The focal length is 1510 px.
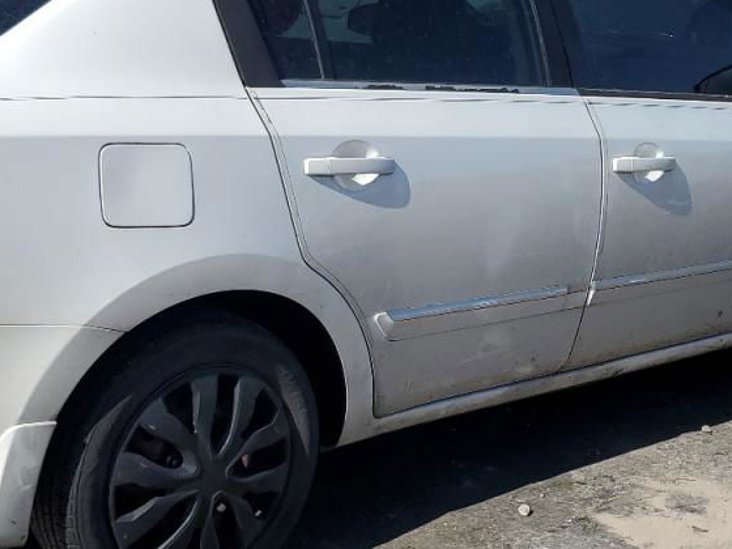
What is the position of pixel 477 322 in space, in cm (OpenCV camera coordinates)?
(28, 12, 377)

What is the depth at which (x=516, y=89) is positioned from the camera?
153 inches

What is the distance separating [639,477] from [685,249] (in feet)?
2.18

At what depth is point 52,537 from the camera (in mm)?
3129

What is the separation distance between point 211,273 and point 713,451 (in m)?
2.06

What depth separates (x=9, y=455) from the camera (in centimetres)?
295

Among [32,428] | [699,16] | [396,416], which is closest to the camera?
[32,428]

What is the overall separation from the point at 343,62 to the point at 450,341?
2.43 feet

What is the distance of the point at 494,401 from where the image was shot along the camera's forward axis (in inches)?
158

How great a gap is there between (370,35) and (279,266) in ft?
2.26

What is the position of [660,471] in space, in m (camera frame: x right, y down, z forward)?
(0.84, 0.57, 4.40)

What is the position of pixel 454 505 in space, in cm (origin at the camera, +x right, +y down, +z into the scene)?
(24, 62, 408)

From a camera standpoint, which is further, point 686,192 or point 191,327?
point 686,192

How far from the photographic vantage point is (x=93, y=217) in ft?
9.76

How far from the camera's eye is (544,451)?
177 inches

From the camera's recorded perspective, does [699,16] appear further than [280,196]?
Yes

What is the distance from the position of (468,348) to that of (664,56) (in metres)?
1.16

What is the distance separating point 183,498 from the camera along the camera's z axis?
326 cm

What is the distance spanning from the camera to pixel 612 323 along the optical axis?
4.16 meters

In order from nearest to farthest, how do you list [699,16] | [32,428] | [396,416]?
[32,428] → [396,416] → [699,16]

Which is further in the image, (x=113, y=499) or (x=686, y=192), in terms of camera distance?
(x=686, y=192)

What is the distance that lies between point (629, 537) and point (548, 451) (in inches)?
23.9

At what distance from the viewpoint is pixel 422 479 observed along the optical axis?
13.9 ft
